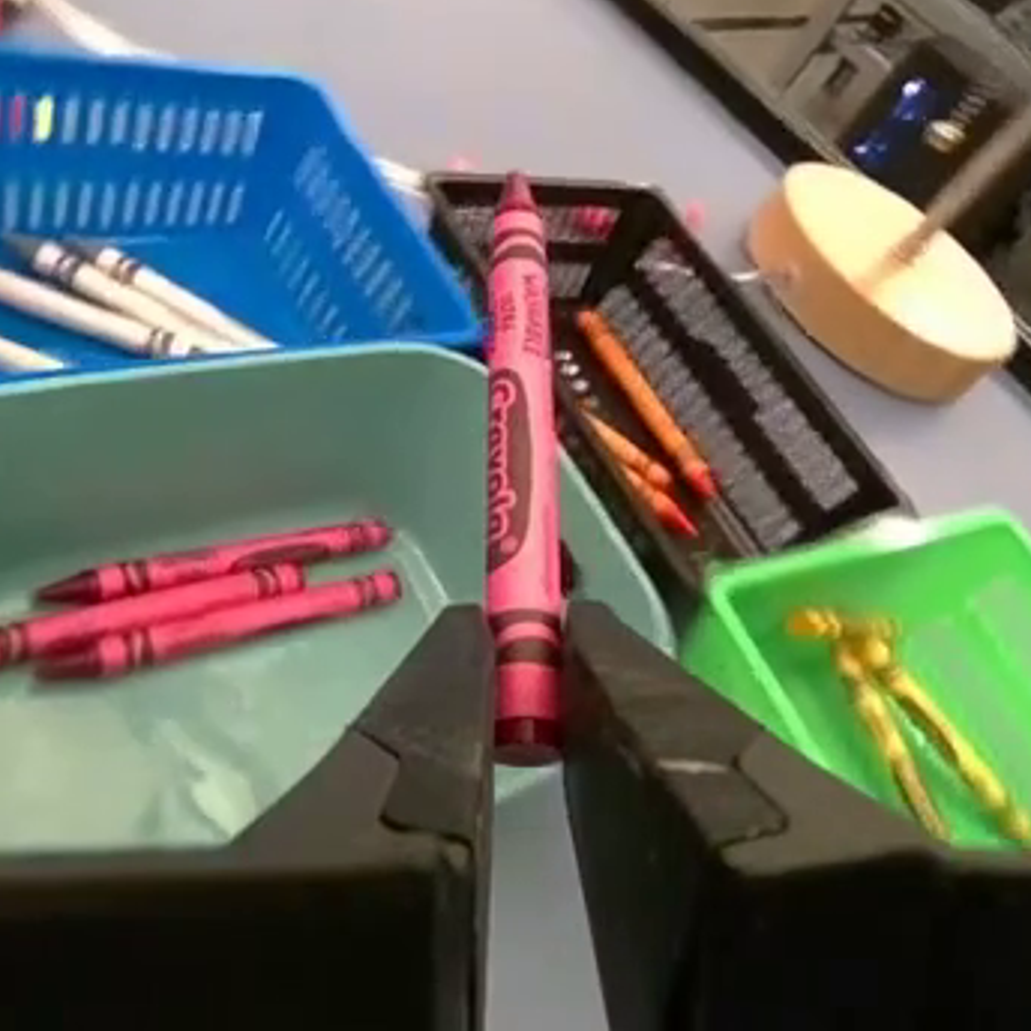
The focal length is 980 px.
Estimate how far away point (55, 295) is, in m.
0.27
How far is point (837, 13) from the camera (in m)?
3.10
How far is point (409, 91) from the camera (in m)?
0.44
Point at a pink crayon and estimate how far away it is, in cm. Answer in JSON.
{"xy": [522, 448], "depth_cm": 11.7}
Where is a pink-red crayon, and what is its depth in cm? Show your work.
Position in the image: (142, 645)
Edges: (37, 675), (400, 584)
Size in pixels = sqrt((400 - 37)^2 + (675 - 584)^2) = 374 px
Actual size ≈ 9.0 cm
Distance from the camera = focal length * actual size / size in pixels = 980 * 9.0 / 374 = 23.6 cm
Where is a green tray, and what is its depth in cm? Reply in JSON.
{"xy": [1008, 654], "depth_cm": 31.9}
